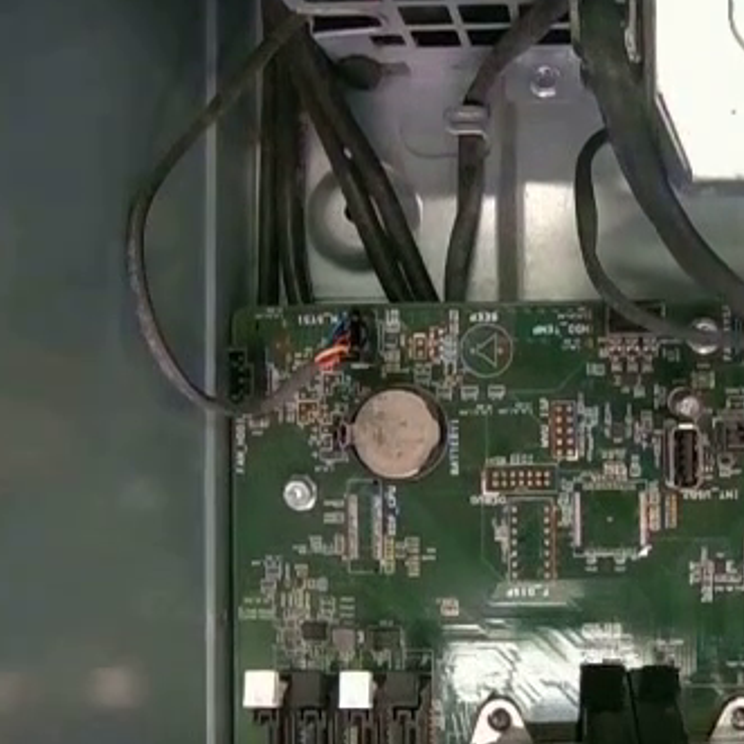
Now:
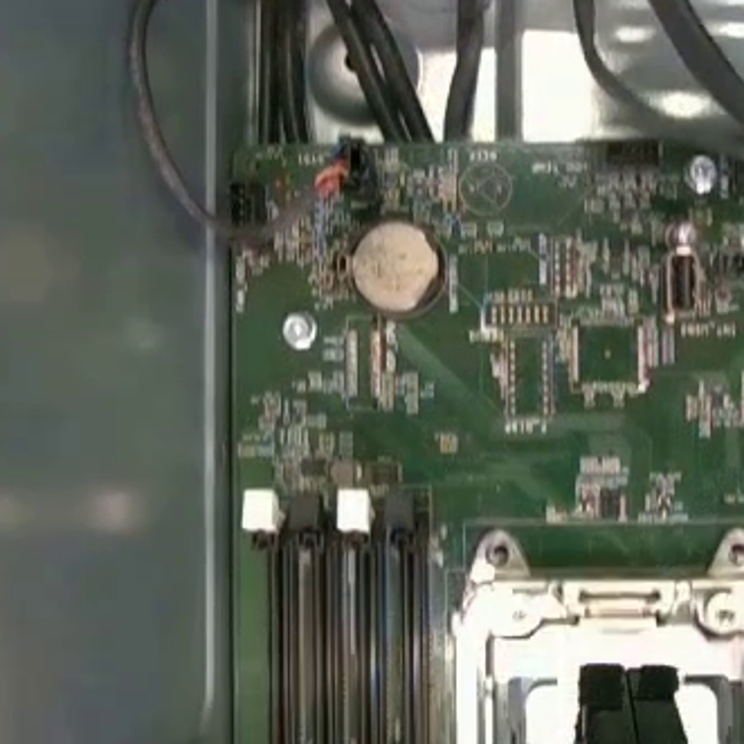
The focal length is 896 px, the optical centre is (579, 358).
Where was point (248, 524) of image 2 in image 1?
[249, 701]
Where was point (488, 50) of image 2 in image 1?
[489, 199]
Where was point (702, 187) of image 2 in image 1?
[705, 350]
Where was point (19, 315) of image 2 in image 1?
[17, 563]
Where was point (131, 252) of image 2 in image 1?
[130, 451]
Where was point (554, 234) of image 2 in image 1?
[555, 398]
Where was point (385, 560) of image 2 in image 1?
[387, 733]
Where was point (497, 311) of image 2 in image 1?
[499, 475]
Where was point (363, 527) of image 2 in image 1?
[364, 704]
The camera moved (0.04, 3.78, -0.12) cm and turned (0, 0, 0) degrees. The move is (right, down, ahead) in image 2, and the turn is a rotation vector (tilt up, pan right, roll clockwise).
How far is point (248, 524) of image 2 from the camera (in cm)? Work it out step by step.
In image 1: (249, 701)
Lens distortion: small
Corrected for the turn = (249, 701) rotated by (0, 0, 0) degrees = (249, 701)
Disparity in y = 701 - 524 = 177 px
Pixels from centre = 701 - 358 = 343 px
Depth = (focal length × move down - pixels from centre × move ahead) / disparity = (896 × 3.78 - 343 × (-0.12)) / 177 = (3386.88 - (-41.16)) / 177 = 3428.04 / 177 = 19.4 cm
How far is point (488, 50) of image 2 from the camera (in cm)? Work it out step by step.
In image 1: (489, 199)
Lens distortion: small
Corrected for the turn = (489, 199) rotated by (0, 0, 0) degrees = (489, 199)
Disparity in y = 199 - 50 = 149 px
Pixels from centre = 199 - 358 = -159 px
Depth = (focal length × move down - pixels from centre × move ahead) / disparity = (896 × 3.78 - (-159) × (-0.12)) / 149 = (3386.88 - 19.08) / 149 = 3367.8 / 149 = 22.6 cm
